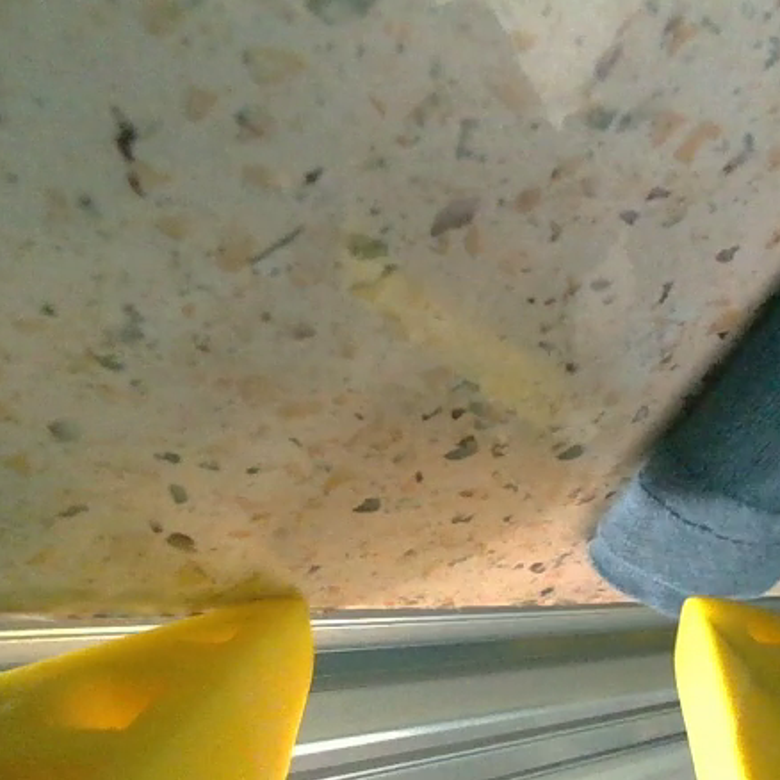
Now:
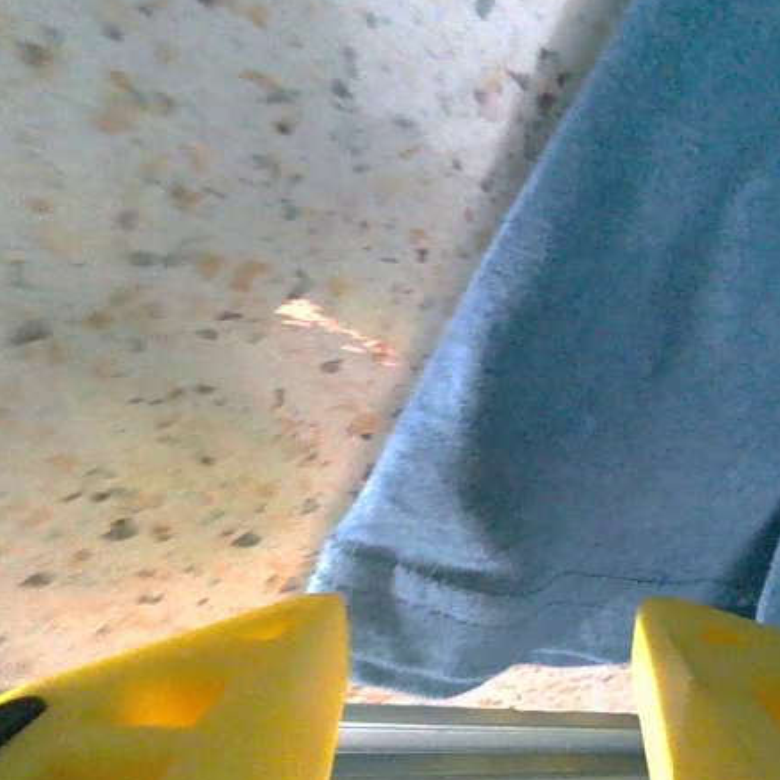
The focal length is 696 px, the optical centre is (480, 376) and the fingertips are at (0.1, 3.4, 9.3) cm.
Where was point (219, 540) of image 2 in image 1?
[547, 454]
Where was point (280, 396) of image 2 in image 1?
[667, 290]
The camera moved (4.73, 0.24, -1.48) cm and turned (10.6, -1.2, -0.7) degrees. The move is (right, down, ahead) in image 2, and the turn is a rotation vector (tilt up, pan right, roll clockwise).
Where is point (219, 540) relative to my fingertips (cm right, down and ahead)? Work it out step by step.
In image 1: (547, 454)
Lens distortion: small
Without the rotation = (547, 454) rotated by (-10.6, 1.2, 0.7) degrees = (563, 590)
Parallax in x = 563 − 219 = 344 px
Pixels from centre = 563 − 480 = 83 px
Depth = (focal length × move right − pixels from centre × move ahead) / parallax = (696 × 4.73 − 83 × (-1.48)) / 344 = (3292.08 − (-122.84)) / 344 = 3414.92 / 344 = 9.9 cm
Right of the camera = (x − centre x) × depth / focal length = (219 − 480) × 9.9 / 696 = -3.7 cm
Down from the camera = (y − centre y) × depth / focal length = (540 − 376) × 9.9 / 696 = 2.3 cm
Offset = (right, down, depth) − fingertips = (-3.7, 2.3, 9.9) − (0.1, 3.4, 9.3) = (-3.8, -1.1, 0.6) cm
Is that point where the fingertips would close? maybe
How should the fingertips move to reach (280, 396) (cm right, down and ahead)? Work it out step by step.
In image 1: (667, 290)
Lens distortion: small
Without the rotation = (667, 290) rotated by (-10.6, 1.2, 0.7) degrees = (682, 422)
Parallax in x = 682 − 280 = 402 px
Pixels from centre = 682 − 480 = 202 px
Depth = (focal length × move right − pixels from centre × move ahead) / parallax = (696 × 4.73 − 202 × (-1.48)) / 402 = (3292.08 − (-298.96)) / 402 = 3591.04 / 402 = 8.9 cm
Right of the camera = (x − centre x) × depth / focal length = (280 − 480) × 8.9 / 696 = -2.6 cm
Down from the camera = (y − centre y) × depth / focal length = (396 − 376) × 8.9 / 696 = 0.3 cm
Offset = (right, down, depth) − fingertips = (-2.6, 0.3, 8.9) − (0.1, 3.4, 9.3) = (-2.7, -3.1, -0.4) cm
Is that point where the fingertips would close? no
